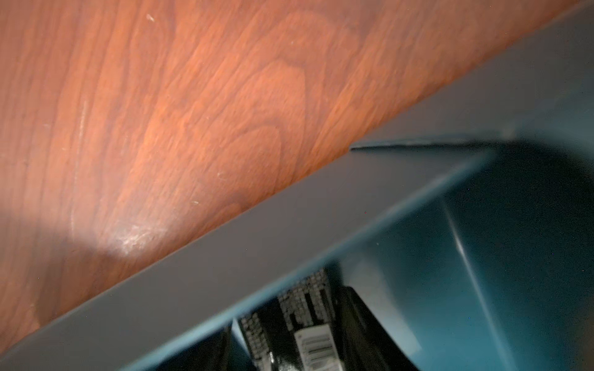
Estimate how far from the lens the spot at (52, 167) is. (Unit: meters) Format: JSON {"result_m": 0.088}
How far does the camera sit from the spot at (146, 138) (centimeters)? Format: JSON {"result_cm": 8.9}
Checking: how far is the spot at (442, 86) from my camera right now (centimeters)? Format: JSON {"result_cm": 9.6}
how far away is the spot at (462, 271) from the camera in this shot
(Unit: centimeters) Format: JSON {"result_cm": 10.4}
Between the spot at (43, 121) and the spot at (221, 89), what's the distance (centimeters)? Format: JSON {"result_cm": 7.3}
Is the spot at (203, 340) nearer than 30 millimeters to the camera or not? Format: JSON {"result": false}
